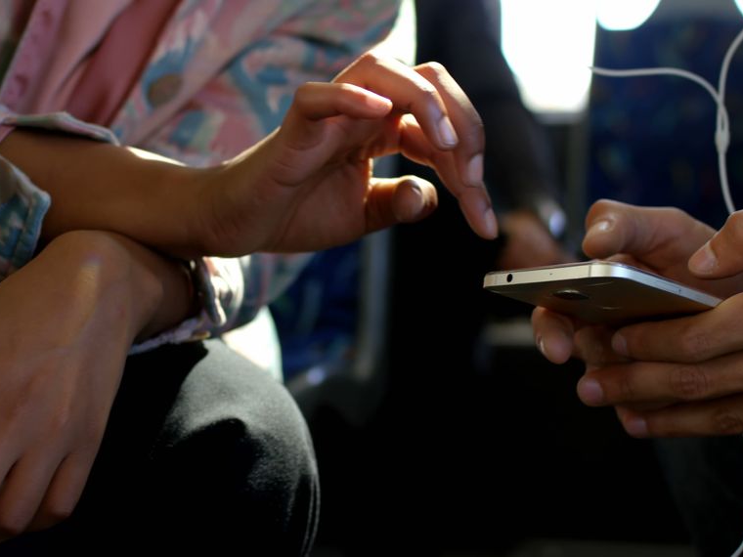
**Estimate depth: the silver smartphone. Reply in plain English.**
The estimated depth of the silver smartphone from the camera is 0.824 meters.

